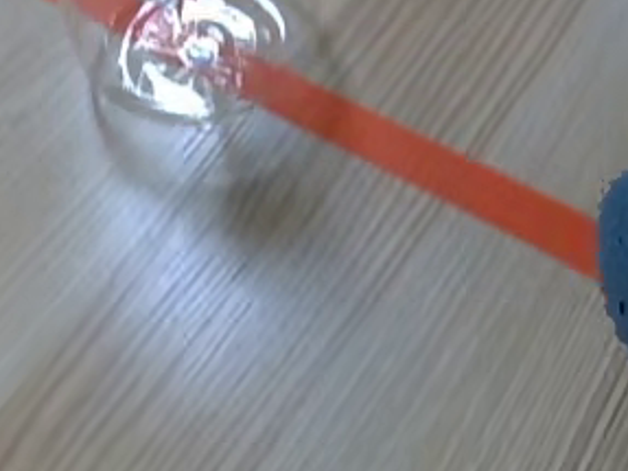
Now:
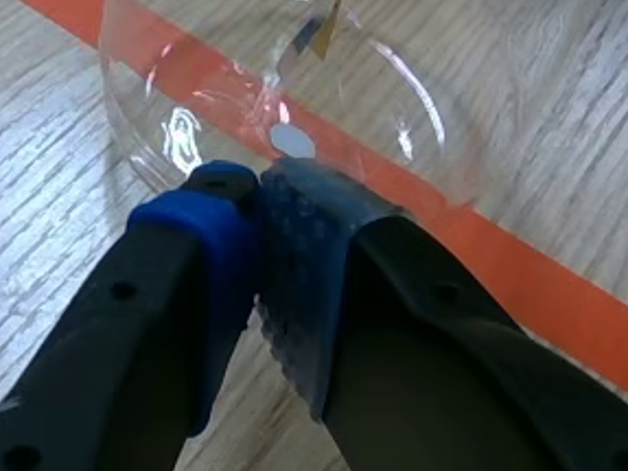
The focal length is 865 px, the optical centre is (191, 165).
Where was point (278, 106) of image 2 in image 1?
[188, 32]
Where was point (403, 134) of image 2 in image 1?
[269, 40]
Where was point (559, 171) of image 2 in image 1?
[370, 49]
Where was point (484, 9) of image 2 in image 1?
out of view
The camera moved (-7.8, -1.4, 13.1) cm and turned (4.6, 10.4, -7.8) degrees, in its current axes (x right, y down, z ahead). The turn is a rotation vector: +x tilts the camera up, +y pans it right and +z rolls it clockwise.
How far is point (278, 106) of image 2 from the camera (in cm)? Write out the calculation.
Match in image 1: (188, 32)
Lens distortion: small
Corrected for the turn = (188, 32) rotated by (-4.6, -10.4, 7.8) degrees = (44, 91)
Disparity in x = 44 - 278 = -234 px
Pixels from centre = 44 - 191 = -147 px
Depth = (focal length * move right - pixels from centre * move ahead) / disparity = (865 * (-7.8) - (-147) * 13.1) / (-234) = (-6747 - (-1925.7)) / (-234) = -4821.3 / (-234) = 20.6 cm
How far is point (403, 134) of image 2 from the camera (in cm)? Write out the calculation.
Match in image 1: (269, 40)
Lens distortion: small
Corrected for the turn = (269, 40) rotated by (-4.6, -10.4, 7.8) degrees = (123, 111)
Disparity in x = 123 - 403 = -280 px
Pixels from centre = 123 - 191 = -68 px
Depth = (focal length * move right - pixels from centre * move ahead) / disparity = (865 * (-7.8) - (-68) * 13.1) / (-280) = (-6747 - (-890.8)) / (-280) = -5856.2 / (-280) = 20.9 cm
